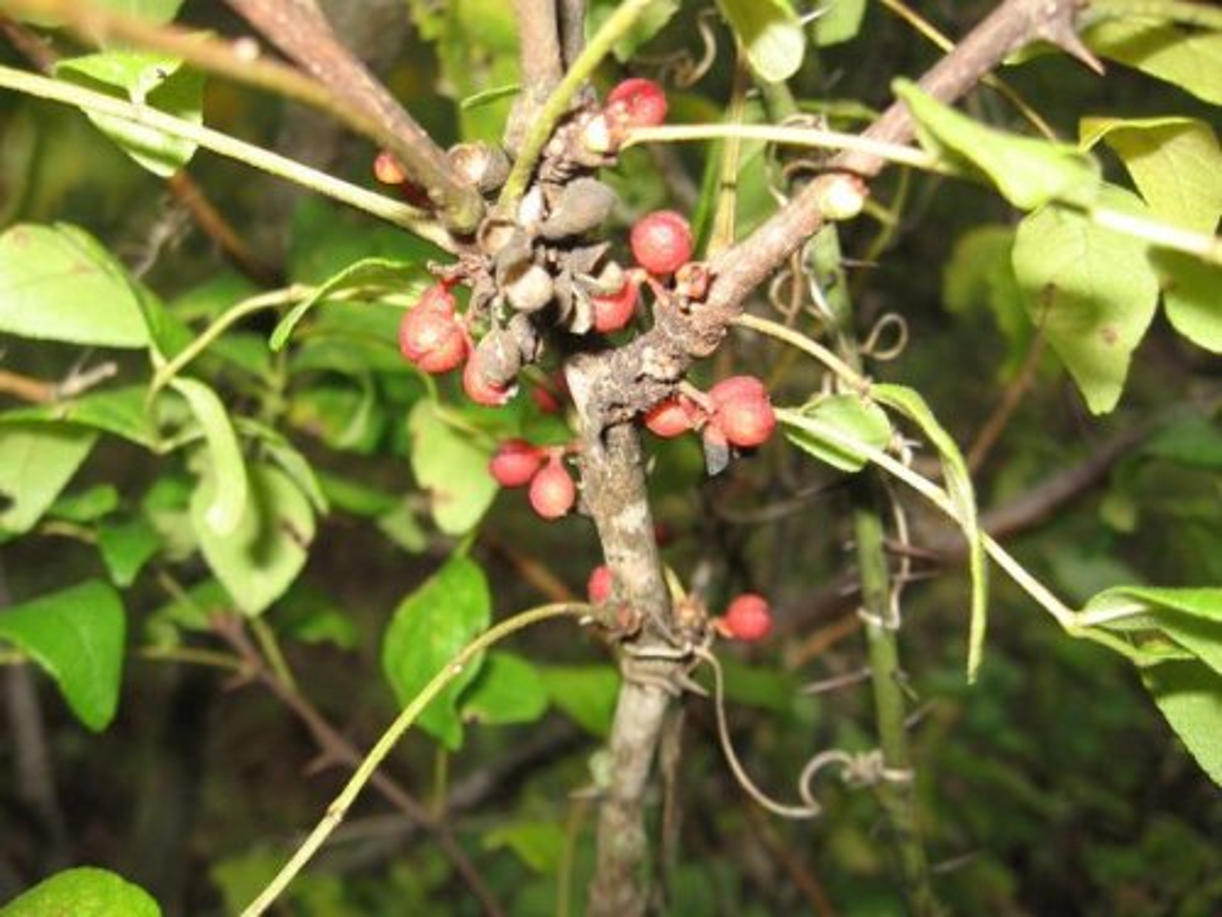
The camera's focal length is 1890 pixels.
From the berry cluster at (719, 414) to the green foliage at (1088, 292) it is 2.9 cm.
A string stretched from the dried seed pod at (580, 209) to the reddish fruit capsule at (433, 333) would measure 1.5 cm.
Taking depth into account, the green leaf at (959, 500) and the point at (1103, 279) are 2.2 cm apart.
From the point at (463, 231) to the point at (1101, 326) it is 4.9 cm.
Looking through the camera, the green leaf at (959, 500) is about 13.1 cm away.
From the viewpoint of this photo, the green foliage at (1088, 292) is 13.9 cm away.
